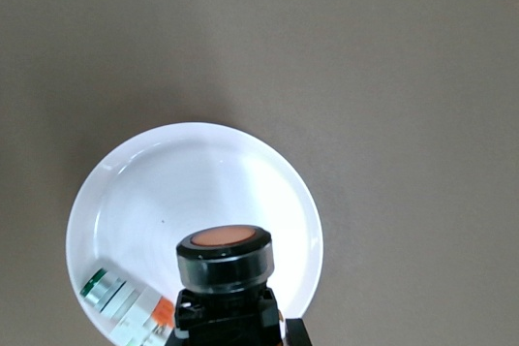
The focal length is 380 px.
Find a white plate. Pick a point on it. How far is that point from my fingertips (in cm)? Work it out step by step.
Where the fingertips would meet: at (240, 336), depth ≈ 16.4 cm
White plate: at (178, 179), depth ≈ 27.8 cm
Forward = object depth - fingertip depth = 27.8 - 16.4 = 11.4 cm
Right of the fingertips ≈ -5.3 cm
Down from the fingertips ≈ -7.5 cm
Straight-line distance = sqrt(forward^2 + right^2 + down^2) = sqrt(11.4^2 + (-5.3)^2 + (-7.5)^2) = 14.6 cm
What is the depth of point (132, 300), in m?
0.268
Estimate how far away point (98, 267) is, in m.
0.277
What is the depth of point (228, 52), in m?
0.274
